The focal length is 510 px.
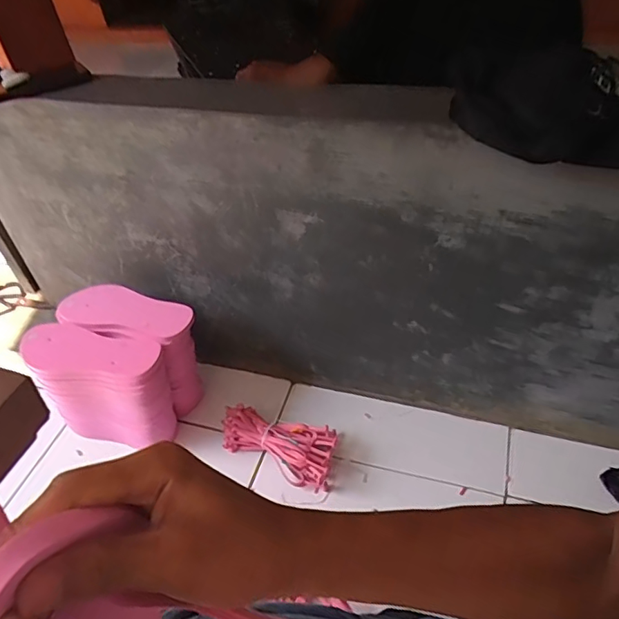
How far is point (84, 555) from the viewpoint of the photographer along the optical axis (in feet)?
0.643

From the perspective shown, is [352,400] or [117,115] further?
[352,400]

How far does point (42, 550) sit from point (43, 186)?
31.46 inches

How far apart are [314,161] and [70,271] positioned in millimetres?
574

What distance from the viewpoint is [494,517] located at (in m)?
0.325

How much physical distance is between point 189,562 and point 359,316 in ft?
2.010

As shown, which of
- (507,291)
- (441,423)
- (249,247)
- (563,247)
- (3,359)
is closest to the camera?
(563,247)

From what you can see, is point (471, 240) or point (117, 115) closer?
point (471, 240)

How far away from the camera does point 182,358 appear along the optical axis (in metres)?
0.846

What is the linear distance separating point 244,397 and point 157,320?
0.251 meters

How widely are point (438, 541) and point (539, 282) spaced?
0.448 m

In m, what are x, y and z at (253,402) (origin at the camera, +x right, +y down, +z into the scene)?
(-0.107, 0.178, 0.977)

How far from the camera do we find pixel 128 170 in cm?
76.3

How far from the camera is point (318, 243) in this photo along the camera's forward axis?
0.740 m

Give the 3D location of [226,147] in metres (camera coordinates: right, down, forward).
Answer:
(-0.112, -0.218, 0.684)

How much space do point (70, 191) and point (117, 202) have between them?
8.9 centimetres

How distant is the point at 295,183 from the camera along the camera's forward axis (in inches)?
26.92

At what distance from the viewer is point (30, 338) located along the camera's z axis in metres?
0.818

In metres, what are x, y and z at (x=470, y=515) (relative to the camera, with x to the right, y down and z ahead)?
(0.102, 0.130, 0.323)

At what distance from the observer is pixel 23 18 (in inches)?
38.40

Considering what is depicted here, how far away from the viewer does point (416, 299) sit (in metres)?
0.747

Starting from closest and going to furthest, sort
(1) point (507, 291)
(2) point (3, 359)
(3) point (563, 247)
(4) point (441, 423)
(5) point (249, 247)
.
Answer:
1. (3) point (563, 247)
2. (1) point (507, 291)
3. (5) point (249, 247)
4. (4) point (441, 423)
5. (2) point (3, 359)

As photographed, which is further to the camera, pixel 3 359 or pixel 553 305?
pixel 3 359
